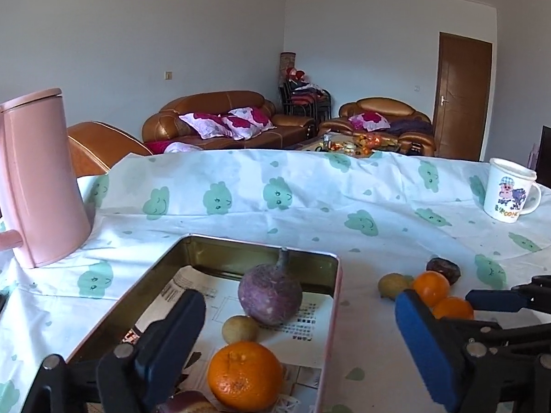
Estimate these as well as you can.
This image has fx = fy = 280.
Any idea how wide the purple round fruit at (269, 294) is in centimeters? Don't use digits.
five centimetres

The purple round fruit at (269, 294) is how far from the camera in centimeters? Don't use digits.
twenty centimetres

